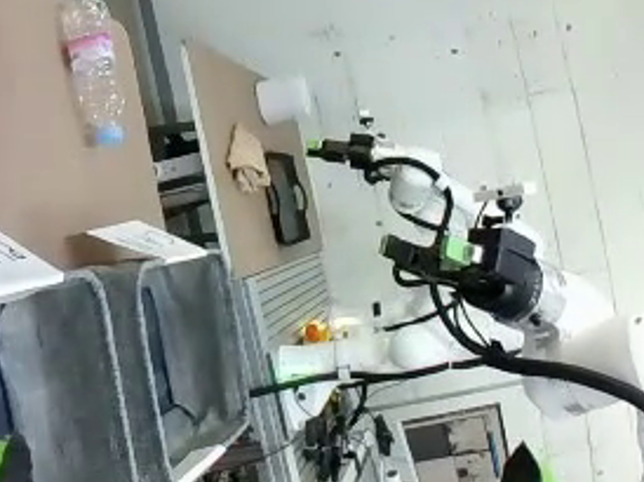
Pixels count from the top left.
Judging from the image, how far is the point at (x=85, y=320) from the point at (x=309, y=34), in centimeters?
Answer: 257.1 centimeters
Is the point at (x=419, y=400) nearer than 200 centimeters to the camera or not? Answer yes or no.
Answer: no
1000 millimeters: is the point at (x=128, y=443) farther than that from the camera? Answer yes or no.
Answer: no
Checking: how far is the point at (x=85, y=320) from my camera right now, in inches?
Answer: 27.4 inches
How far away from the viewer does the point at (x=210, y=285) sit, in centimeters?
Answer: 103.8 centimeters
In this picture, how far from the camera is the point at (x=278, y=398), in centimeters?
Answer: 201.9 centimeters
